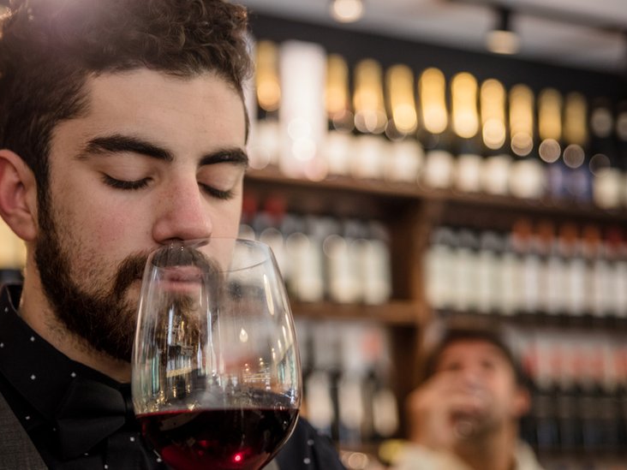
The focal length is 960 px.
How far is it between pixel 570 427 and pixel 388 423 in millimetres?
823

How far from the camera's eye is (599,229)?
13.0 ft

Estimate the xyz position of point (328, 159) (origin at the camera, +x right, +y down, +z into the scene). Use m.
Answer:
(0.05, -0.26, 3.32)

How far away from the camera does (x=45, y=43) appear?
1061 millimetres

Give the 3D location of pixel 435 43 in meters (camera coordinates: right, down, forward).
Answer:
(0.50, -0.78, 3.94)

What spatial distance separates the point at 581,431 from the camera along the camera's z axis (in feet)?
12.3

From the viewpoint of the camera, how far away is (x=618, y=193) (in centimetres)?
393

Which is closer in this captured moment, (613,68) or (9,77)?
(9,77)

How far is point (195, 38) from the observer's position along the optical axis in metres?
1.03

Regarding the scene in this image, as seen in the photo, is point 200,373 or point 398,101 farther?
point 398,101

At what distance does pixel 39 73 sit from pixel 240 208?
0.27 m

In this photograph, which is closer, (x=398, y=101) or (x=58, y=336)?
(x=58, y=336)

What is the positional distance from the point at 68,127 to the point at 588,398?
125 inches

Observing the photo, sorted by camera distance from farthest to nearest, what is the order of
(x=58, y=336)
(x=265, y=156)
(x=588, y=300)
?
(x=588, y=300), (x=265, y=156), (x=58, y=336)

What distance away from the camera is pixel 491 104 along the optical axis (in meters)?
3.82

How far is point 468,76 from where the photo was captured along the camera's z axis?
12.6 feet

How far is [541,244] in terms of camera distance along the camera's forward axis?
3773mm

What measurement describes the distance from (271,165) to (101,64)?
2.11 m

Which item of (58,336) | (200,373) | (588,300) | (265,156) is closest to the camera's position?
(200,373)

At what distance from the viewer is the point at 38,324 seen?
40.7 inches

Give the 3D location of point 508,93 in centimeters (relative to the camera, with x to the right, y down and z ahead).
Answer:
(82, -59, 405)

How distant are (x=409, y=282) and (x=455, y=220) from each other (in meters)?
0.40

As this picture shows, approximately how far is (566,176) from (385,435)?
1.32 meters
